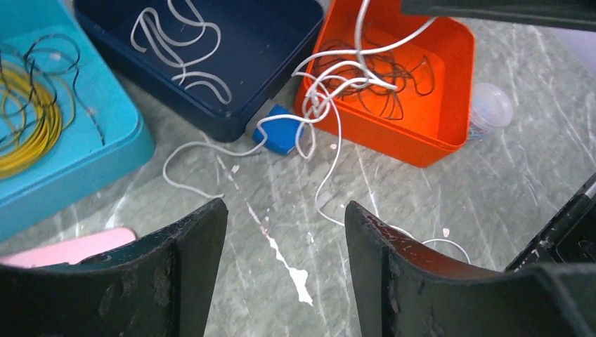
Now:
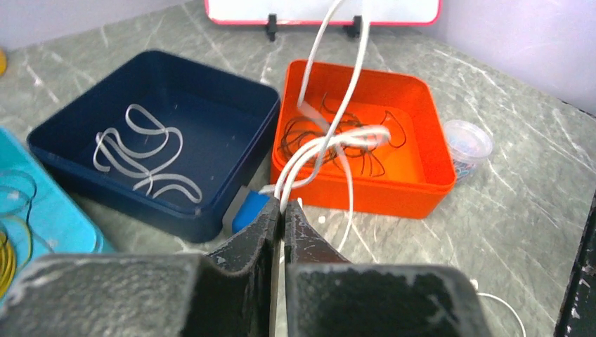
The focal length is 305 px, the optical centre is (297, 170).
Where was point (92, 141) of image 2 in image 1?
[131, 16]
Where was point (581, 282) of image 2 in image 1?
[533, 251]
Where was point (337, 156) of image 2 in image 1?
[363, 90]
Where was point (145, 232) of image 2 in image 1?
[174, 120]
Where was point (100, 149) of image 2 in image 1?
[140, 28]
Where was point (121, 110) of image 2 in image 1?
out of view
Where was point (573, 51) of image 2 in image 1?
out of view
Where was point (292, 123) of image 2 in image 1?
[329, 46]
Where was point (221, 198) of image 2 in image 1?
[250, 106]
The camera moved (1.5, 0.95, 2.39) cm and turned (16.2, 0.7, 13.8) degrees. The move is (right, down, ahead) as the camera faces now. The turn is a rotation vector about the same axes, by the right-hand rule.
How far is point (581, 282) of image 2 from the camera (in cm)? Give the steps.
In image 1: (533, 251)
Lens distortion: small
Corrected for the turn = (533, 251) rotated by (-16.2, -0.7, -13.8) degrees = (573, 284)
Shift in x = 573 - 581 = -8 px, too small to triangulate
Estimated depth ≈ 30.6 cm
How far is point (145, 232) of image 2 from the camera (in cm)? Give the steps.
In image 1: (174, 120)
Lens distortion: small
Corrected for the turn = (174, 120) rotated by (-16.2, -0.7, -13.8) degrees = (171, 238)
Shift in x = 171 - 145 = 26 px
Pixels from centre = 171 - 297 = -126 px
Depth = (focal length × move right - pixels from centre × move ahead) / shift = (305 × 1.5 - (-126) × 2.39) / 26 = (457.5 - (-301.14)) / 26 = 758.64 / 26 = 29.2 cm
